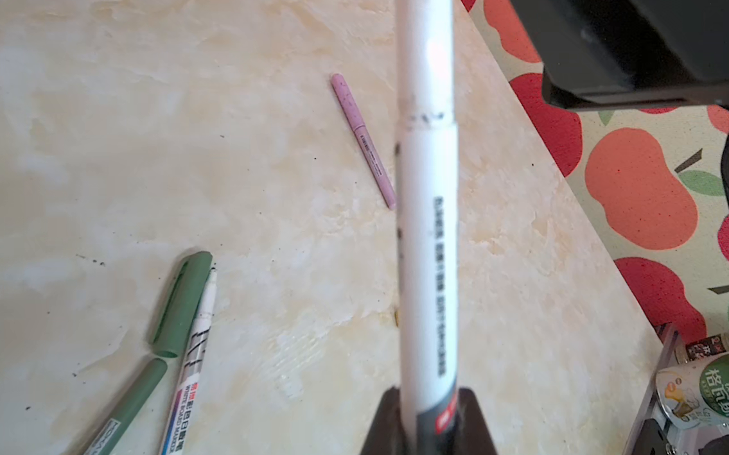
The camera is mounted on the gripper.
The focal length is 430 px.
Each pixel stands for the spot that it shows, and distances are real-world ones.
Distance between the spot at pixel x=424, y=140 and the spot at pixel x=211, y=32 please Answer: 366 mm
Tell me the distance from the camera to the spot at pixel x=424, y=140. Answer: 64 mm
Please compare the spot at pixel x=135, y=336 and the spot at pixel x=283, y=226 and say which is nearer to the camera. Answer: The spot at pixel x=135, y=336
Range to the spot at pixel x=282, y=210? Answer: 345 mm
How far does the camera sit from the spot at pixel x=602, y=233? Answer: 677 mm
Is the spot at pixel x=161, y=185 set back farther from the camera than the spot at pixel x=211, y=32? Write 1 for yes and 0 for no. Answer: 0
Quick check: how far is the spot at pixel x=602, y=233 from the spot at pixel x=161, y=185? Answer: 647 mm
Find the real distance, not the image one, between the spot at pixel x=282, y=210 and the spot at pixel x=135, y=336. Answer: 121 mm
